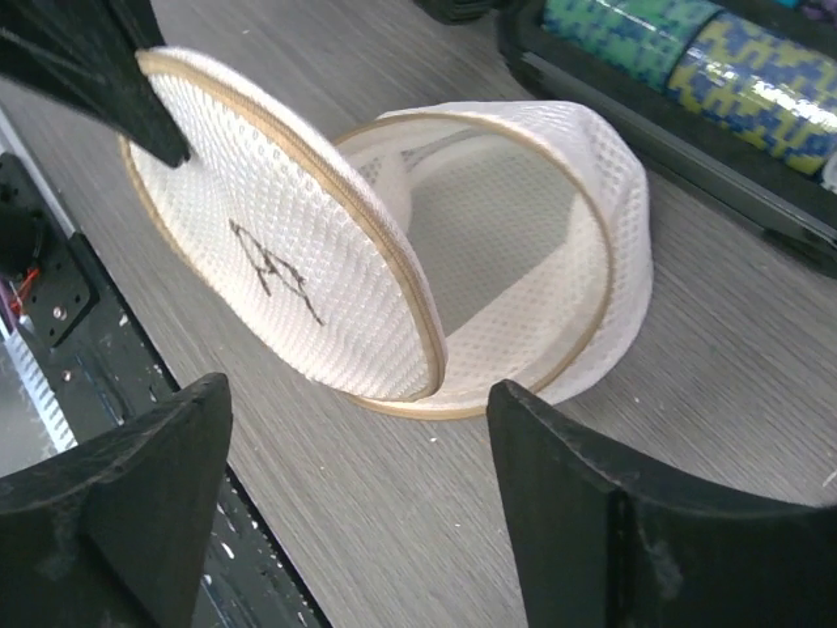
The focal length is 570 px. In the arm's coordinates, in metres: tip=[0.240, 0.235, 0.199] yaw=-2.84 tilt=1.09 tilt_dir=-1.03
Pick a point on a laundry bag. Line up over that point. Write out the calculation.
Laundry bag: pixel (481, 209)
Going straight down, the gripper lands at: (425, 395)
Error right in the image ≈ -0.006 m (measured in the arm's xy plane; from this camera angle, the point appears right of the landing spot)
Error up in the image ≈ 0.112 m
Image right, in the arm's axes = (cos(yaw), sin(yaw)) = (cos(-2.84), sin(-2.84)) = (-0.955, -0.297)
Image up, in the arm's axes = (-sin(yaw), cos(yaw)) = (0.297, -0.955)
Move = error right × image right + error up × image up = -0.006 × (-0.955, -0.297) + 0.112 × (0.297, -0.955) = (0.039, -0.105) m
New position = tip + move = (0.240, 0.235) + (0.039, -0.105) = (0.279, 0.130) m
Distance to move = √(0.039² + (-0.105)²) = 0.112 m
Lined up before the move (within 0.02 m)? 0.112 ≥ 0.02, so no
